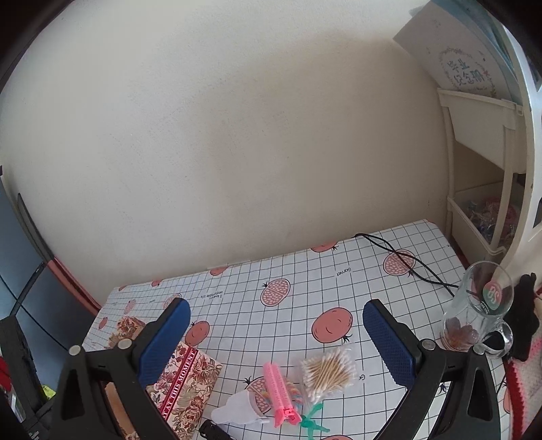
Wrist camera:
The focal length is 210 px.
Along the camera's viewing axis, the surface at (128,266) is 73.1 cm out.
A straight line from the surface at (341,129) to the surface at (128,266) would be 92.8 cm long.
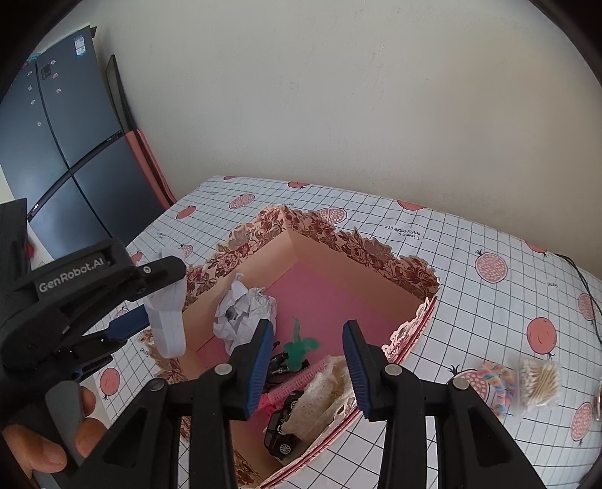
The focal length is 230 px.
Along the camera's viewing axis, the surface at (424,169) is 41.6 cm out.
A straight line from the surface at (176,227) to the surface at (307,360) would be 53.4 cm long.
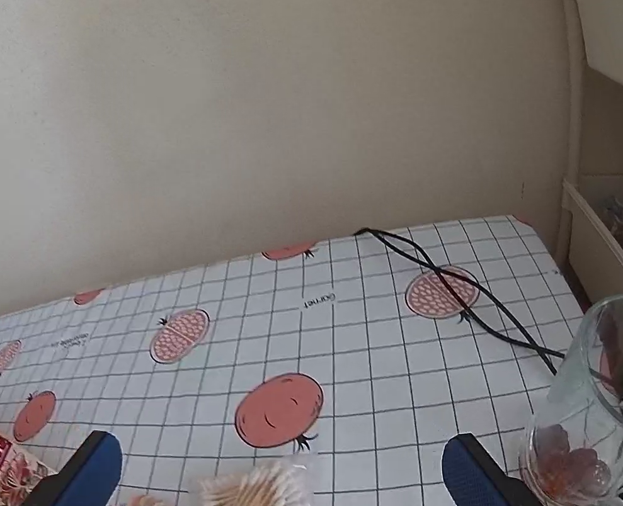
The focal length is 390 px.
Along the camera's viewing axis, the surface at (24,225) is 48.1 cm out.
A straight line from the surface at (14,211) to the surface at (575,396) would be 67.9 cm long.
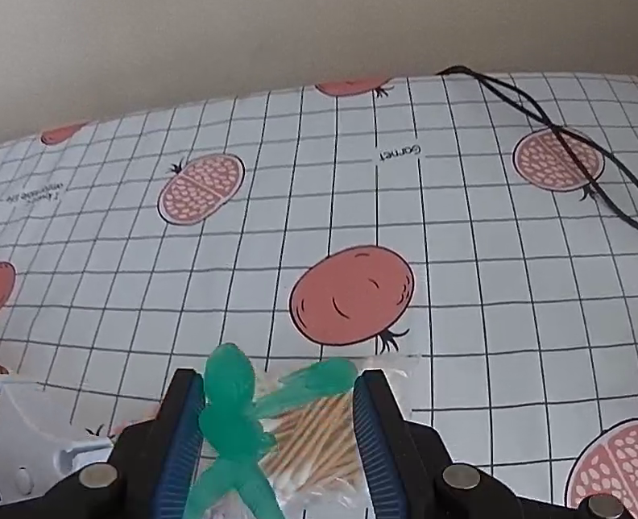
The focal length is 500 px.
Along the camera's viewing axis, the surface at (517,399) is 22.9 cm out.
A straight line from the surface at (517,399) to the surface at (4,203) would be 44.7 cm long.
